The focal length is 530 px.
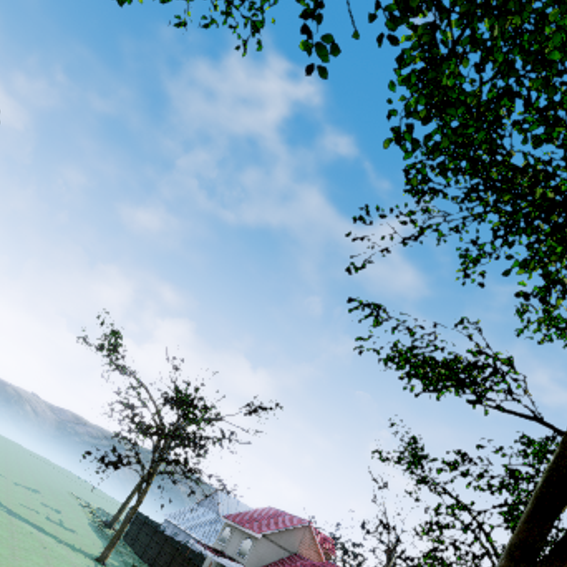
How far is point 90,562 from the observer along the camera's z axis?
30423 mm

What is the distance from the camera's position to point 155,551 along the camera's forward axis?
42975 millimetres

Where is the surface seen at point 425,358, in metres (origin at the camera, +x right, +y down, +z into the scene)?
(3.66, 1.99, 13.89)

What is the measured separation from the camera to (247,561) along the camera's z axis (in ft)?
150

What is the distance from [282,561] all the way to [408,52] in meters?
47.2

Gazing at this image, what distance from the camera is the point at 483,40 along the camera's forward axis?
14.1 feet

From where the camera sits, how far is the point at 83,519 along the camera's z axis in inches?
1950

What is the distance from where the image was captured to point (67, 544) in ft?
105

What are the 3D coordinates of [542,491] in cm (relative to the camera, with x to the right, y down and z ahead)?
(467, 378, 967)

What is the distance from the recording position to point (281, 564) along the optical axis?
1803 inches

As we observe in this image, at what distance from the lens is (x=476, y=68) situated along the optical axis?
372 inches

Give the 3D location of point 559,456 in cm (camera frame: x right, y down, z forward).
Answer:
(507, 321, 988)

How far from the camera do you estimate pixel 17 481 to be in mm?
49406

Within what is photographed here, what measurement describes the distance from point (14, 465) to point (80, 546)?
36.1 meters
